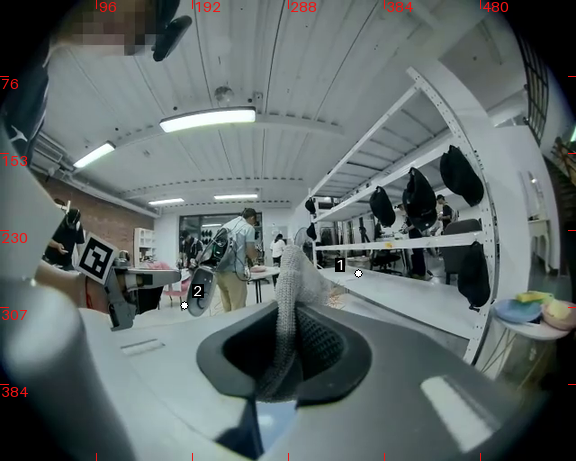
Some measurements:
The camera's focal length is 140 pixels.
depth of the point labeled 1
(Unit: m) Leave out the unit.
1.55
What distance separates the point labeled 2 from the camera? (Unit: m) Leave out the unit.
2.10
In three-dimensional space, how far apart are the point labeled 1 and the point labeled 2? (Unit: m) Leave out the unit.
3.10
